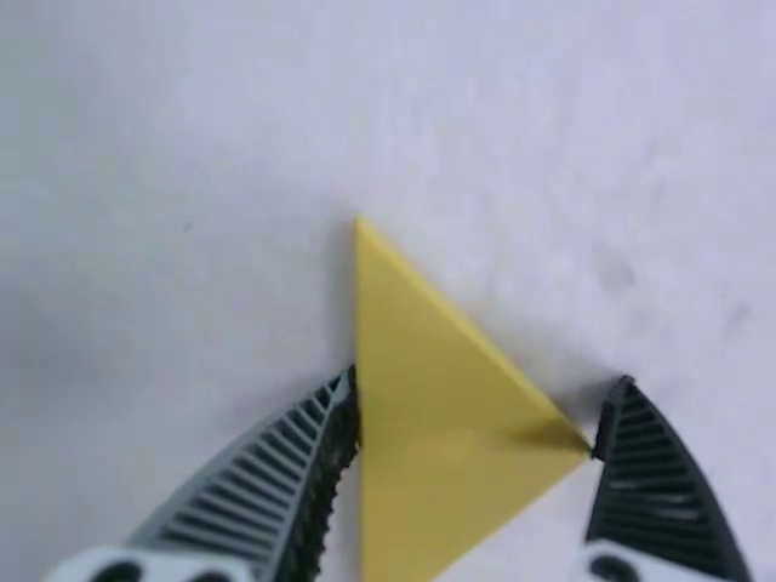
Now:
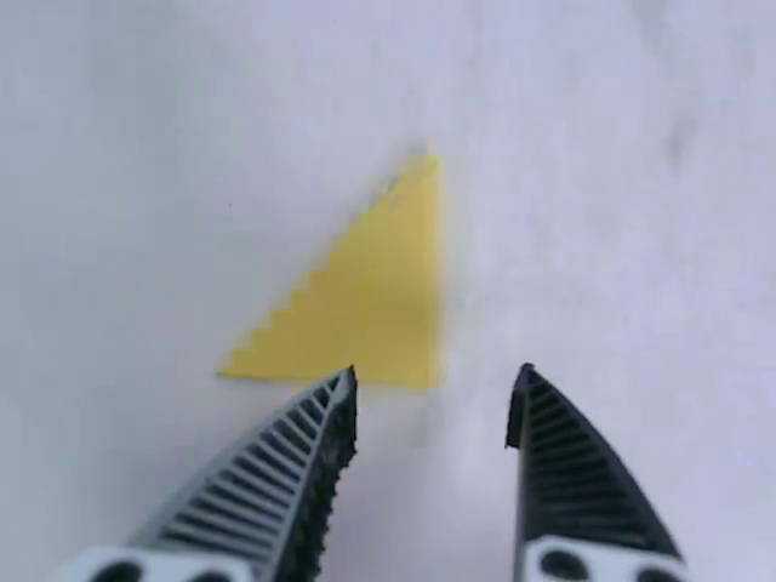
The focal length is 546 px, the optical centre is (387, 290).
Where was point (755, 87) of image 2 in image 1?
[742, 344]
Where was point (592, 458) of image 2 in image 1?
on the gripper
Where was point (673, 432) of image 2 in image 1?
out of view
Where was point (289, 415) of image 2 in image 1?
on the gripper
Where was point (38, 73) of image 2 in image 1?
out of view
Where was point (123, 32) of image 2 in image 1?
out of view
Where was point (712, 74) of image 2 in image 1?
[690, 329]
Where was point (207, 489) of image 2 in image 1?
on the gripper
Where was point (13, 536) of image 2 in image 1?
out of view
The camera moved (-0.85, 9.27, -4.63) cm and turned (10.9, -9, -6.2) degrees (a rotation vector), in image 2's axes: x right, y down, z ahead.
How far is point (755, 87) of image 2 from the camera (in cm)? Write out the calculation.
Match in image 1: (742, 344)
Lens distortion: small
With the camera's turn undone = (742, 344) rotated by (-10.9, 9, 6.2) degrees = (886, 518)
Disparity in y = 518 - 87 = 431 px
Pixels from centre = 518 - 290 = 228 px
Depth = (focal length * move down - pixels from centre * move ahead) / disparity = (546 * 9.27 - 228 * (-4.63)) / 431 = (5061.42 - (-1055.64)) / 431 = 6117.06 / 431 = 14.2 cm
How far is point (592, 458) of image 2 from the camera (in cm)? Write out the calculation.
Match in image 1: it moves with the camera, so can't triangulate
Depth: about 9.6 cm
